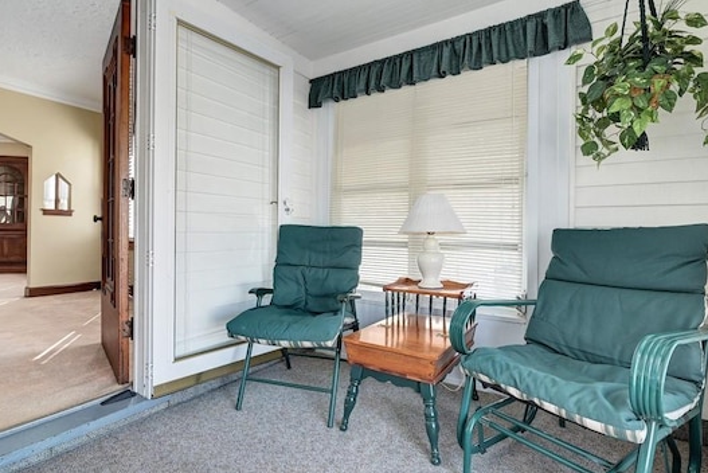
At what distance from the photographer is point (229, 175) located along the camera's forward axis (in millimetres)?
2590

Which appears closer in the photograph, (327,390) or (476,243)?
(327,390)

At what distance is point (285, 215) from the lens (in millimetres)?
2969

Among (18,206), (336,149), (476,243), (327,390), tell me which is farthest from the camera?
(18,206)

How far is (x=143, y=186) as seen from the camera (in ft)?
6.96

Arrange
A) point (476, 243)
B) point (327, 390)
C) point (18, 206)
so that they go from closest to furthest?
point (327, 390), point (476, 243), point (18, 206)

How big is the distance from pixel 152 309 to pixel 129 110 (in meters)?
1.19

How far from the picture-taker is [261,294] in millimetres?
2518

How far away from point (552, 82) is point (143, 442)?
2.94 metres

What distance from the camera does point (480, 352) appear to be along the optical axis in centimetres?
156

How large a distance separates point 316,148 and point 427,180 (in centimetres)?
107

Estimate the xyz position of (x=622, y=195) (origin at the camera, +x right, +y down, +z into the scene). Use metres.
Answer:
(1.45, -0.22, 2.09)

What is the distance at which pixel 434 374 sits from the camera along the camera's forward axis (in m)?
1.69

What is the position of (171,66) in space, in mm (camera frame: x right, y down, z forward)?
(-1074, -997, 2174)

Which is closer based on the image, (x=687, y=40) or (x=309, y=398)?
(x=687, y=40)

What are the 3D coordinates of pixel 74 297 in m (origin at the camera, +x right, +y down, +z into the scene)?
(-3.66, 0.80, 4.84)

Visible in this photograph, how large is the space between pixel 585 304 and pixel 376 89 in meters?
2.02

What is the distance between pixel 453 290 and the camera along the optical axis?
7.31 feet

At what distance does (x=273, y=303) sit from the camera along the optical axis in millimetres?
2556

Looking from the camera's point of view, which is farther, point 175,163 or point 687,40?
point 175,163

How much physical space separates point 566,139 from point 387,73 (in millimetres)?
1322

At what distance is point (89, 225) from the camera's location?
210 inches

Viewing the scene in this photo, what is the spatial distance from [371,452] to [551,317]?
1057 millimetres
